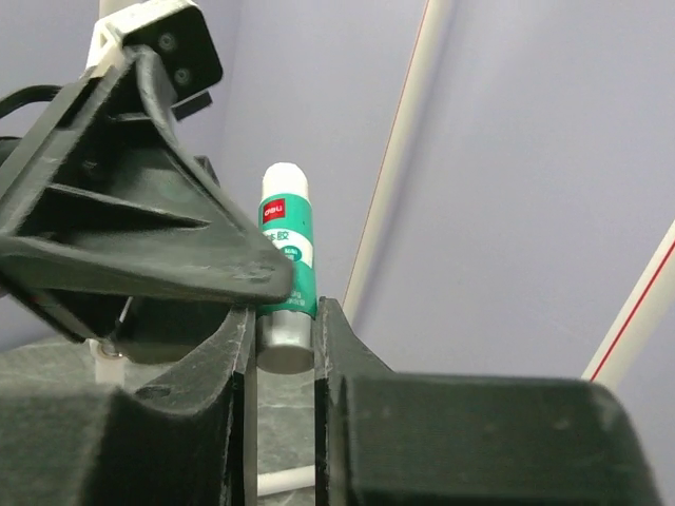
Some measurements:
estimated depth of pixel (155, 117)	15.5 centimeters
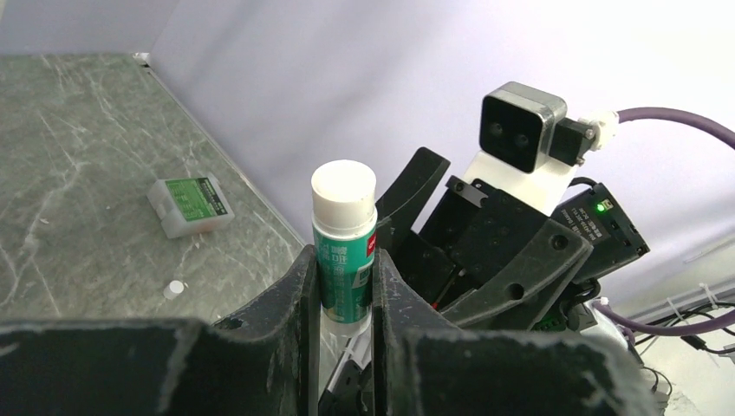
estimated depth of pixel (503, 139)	22.1 centimeters
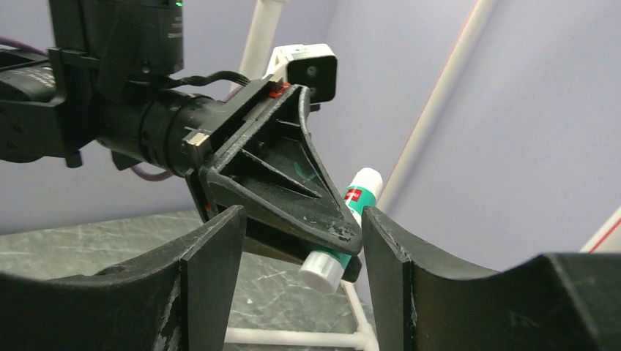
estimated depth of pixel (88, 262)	62.2 centimeters
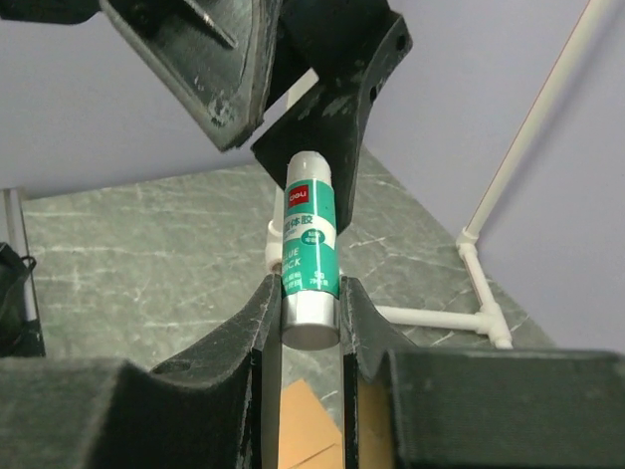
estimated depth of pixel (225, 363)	7.6 centimeters
